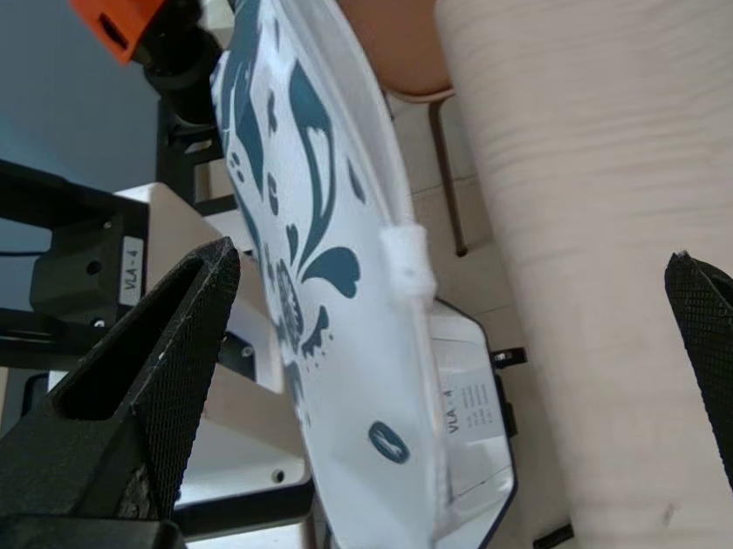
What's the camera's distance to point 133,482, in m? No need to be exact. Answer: 0.08 m
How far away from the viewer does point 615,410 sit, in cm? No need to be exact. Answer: 28 cm
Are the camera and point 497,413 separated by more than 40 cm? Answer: Yes
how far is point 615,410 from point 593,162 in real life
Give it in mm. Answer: 154 mm
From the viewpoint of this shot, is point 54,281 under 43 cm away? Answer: Yes
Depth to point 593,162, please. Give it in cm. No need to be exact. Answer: 34 cm
